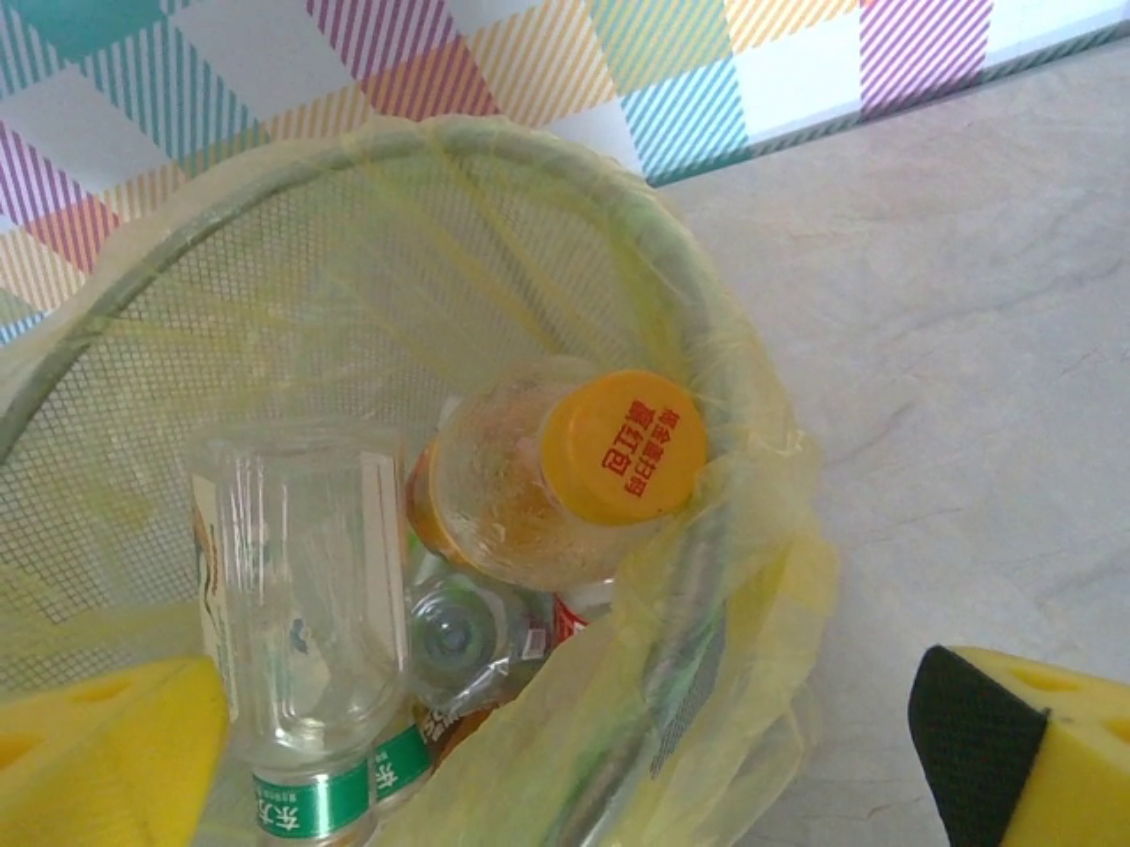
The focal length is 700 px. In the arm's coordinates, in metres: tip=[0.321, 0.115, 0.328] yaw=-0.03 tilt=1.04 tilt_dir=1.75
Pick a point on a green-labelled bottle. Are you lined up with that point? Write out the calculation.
Green-labelled bottle: pixel (301, 583)
Spot straight below the gripper: (645, 729)
Offset right in the picture ~ -0.112 m
Offset up in the picture ~ 0.051 m
Picture right, in the arm's axes = (cos(yaw), sin(yaw)) = (cos(-0.03), sin(-0.03)) = (1.000, -0.030)
Picture up, in the arm's axes = (-sin(yaw), cos(yaw)) = (0.030, 1.000)
Move = offset right * picture right + offset up * picture up = -0.112 * (1.000, -0.030) + 0.051 * (0.030, 1.000) = (-0.110, 0.054) m
New position = tip + move = (0.321, 0.115) + (-0.110, 0.054) = (0.211, 0.169) m
Distance to move = sqrt((-0.110)**2 + 0.054**2) = 0.123 m
Lined up (within 0.02 m)? 0.123 >= 0.02, so no
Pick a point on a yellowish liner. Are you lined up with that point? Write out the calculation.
Yellowish liner: pixel (742, 583)
Spot straight below the gripper: (645, 729)
Offset right in the picture ~ 0.020 m
Offset up in the picture ~ 0.027 m
Picture right, in the arm's axes = (cos(yaw), sin(yaw)) = (cos(-0.03), sin(-0.03)) = (1.000, -0.030)
Picture up, in the arm's axes = (-sin(yaw), cos(yaw)) = (0.030, 1.000)
Move = offset right * picture right + offset up * picture up = 0.020 * (1.000, -0.030) + 0.027 * (0.030, 1.000) = (0.021, 0.026) m
New position = tip + move = (0.321, 0.115) + (0.021, 0.026) = (0.342, 0.141) m
Distance to move = sqrt(0.021**2 + 0.026**2) = 0.033 m
Lined up (within 0.02 m)? 0.033 >= 0.02, so no
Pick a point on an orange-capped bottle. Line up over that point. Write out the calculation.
Orange-capped bottle: pixel (618, 445)
Spot straight below the gripper: (645, 729)
Offset right in the picture ~ 0.002 m
Offset up in the picture ~ 0.050 m
Picture right, in the arm's axes = (cos(yaw), sin(yaw)) = (cos(-0.03), sin(-0.03)) = (1.000, -0.030)
Picture up, in the arm's axes = (-sin(yaw), cos(yaw)) = (0.030, 1.000)
Move = offset right * picture right + offset up * picture up = 0.002 * (1.000, -0.030) + 0.050 * (0.030, 1.000) = (0.004, 0.050) m
New position = tip + move = (0.321, 0.115) + (0.004, 0.050) = (0.325, 0.165) m
Distance to move = sqrt(0.004**2 + 0.050**2) = 0.050 m
Lined up before the move (within 0.02 m)? 0.050 >= 0.02, so no
